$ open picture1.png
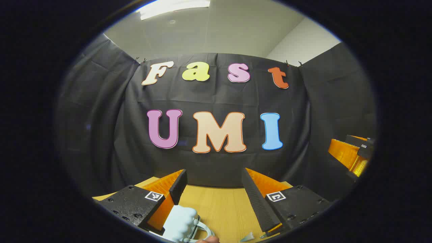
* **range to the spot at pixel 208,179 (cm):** 63.0
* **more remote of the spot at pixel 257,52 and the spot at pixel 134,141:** spot at pixel 257,52
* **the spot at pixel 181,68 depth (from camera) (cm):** 74.0
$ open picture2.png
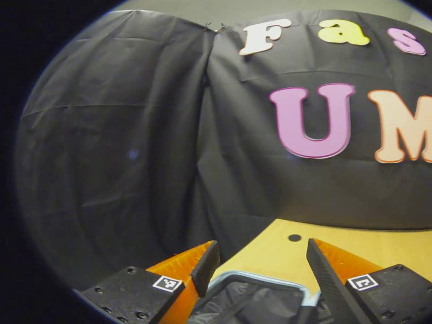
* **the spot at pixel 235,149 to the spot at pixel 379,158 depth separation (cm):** 40.4
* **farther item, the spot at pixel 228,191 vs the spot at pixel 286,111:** spot at pixel 228,191
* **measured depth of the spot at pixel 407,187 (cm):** 28.5
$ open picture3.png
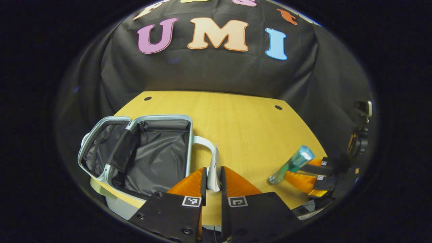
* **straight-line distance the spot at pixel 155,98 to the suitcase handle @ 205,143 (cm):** 52.0
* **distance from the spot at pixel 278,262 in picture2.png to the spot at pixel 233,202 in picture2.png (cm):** 44.9
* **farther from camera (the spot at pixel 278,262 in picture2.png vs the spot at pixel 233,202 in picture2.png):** spot at pixel 233,202 in picture2.png
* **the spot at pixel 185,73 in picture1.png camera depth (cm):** 74.0
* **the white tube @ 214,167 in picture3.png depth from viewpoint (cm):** 11.7
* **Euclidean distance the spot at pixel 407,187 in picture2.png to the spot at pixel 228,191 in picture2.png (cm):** 79.2
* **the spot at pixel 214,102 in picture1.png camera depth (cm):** 67.2
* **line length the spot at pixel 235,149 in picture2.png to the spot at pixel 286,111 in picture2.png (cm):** 30.1
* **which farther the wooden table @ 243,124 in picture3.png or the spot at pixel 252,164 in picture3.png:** wooden table @ 243,124 in picture3.png
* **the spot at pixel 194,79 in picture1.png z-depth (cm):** 72.8
